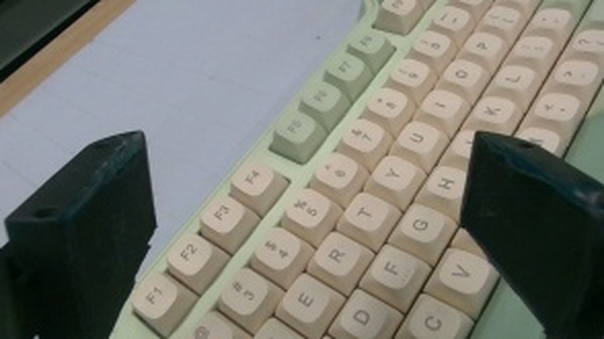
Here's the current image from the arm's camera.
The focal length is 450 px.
### 3 cm: is one of the letter keys wider than that? Answer yes or no.
No.

### What depth does the camera see the letter keys at, in centimeters? Round it.
15 cm.

